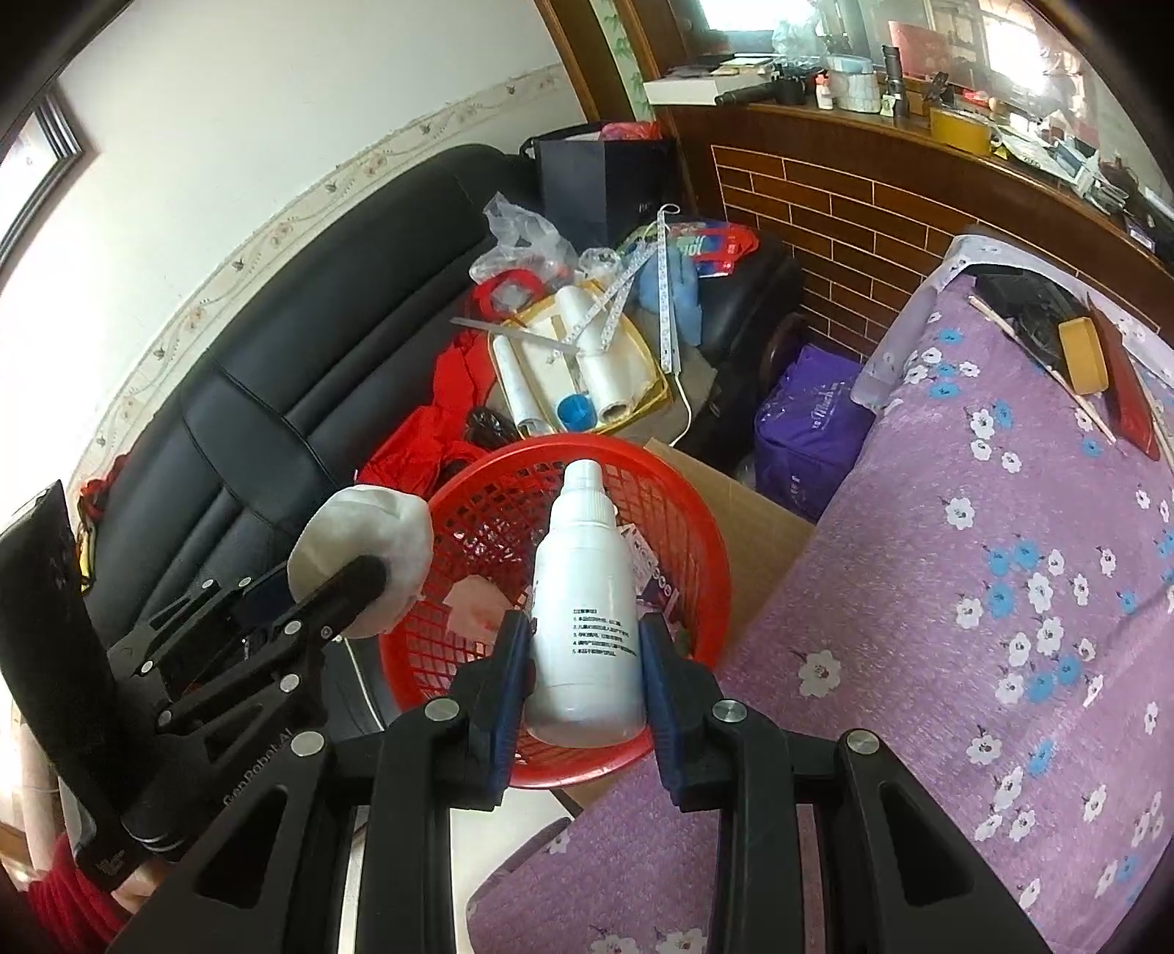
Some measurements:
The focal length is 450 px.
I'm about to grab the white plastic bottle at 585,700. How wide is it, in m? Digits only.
0.026
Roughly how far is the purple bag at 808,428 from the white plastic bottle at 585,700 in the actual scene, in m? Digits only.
0.877
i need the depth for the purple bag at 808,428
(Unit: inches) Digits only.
32.0
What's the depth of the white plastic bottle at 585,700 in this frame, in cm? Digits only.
9.3
